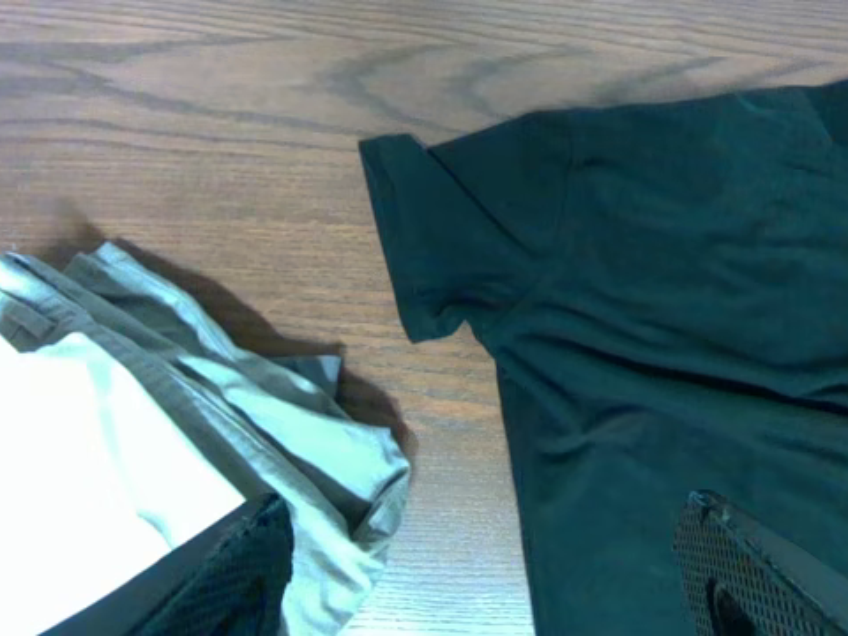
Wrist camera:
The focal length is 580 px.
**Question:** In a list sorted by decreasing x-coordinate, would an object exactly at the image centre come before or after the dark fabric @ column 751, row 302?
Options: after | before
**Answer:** after

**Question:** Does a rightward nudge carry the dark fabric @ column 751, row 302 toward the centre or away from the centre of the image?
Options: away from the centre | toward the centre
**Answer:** away from the centre

